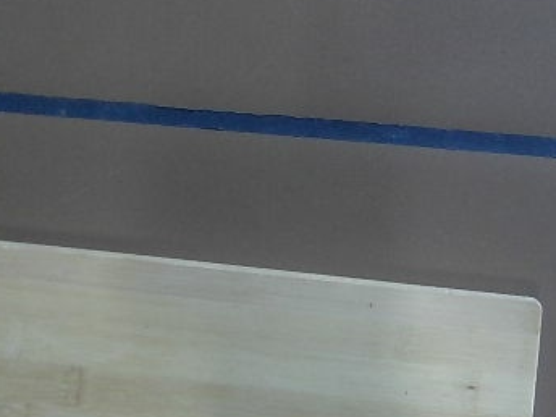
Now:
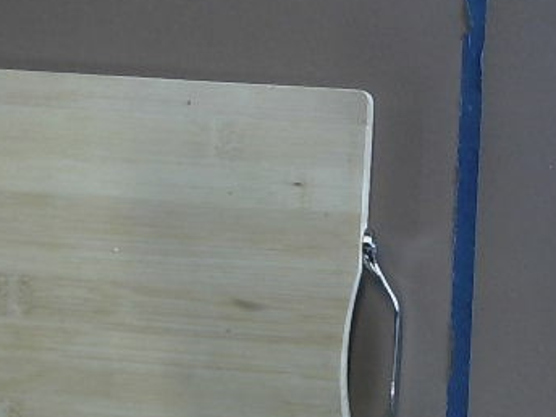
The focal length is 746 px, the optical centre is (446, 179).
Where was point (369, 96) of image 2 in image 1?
[539, 304]
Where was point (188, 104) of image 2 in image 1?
[368, 304]
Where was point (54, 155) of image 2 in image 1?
[236, 348]
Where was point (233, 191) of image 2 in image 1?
[408, 390]
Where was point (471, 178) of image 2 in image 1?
out of view
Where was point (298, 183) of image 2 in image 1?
[471, 386]
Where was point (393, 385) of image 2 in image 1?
out of view
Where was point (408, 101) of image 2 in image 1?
out of view
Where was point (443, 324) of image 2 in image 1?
out of view
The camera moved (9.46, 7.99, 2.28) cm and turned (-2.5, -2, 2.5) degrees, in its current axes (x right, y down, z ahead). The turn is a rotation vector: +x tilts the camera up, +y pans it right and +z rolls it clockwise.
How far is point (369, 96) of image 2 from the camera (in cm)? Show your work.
Match in image 1: (539, 304)
Lens distortion: small
Without the rotation = (539, 304) rotated by (2.5, 2, -2.5) degrees = (570, 267)
Shift in x = 570 − 369 = 201 px
Pixels from centre = 570 − 446 = 124 px
Depth = (focal length × move right − pixels from centre × move ahead) ÷ shift = (746 × 9.46 − 124 × 2.28) ÷ 201 = (7057.16 − 282.72) ÷ 201 = 6774.44 ÷ 201 = 33.7 cm
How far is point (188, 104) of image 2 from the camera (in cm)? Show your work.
Match in image 1: (368, 304)
Lens distortion: small
Without the rotation = (368, 304) rotated by (2.5, 2, -2.5) degrees = (399, 273)
Shift in x = 399 − 188 = 211 px
Pixels from centre = 399 − 446 = -47 px
Depth = (focal length × move right − pixels from centre × move ahead) ÷ shift = (746 × 9.46 − (-47) × 2.28) ÷ 211 = (7057.16 − (-107.16)) ÷ 211 = 7164.32 ÷ 211 = 34.0 cm
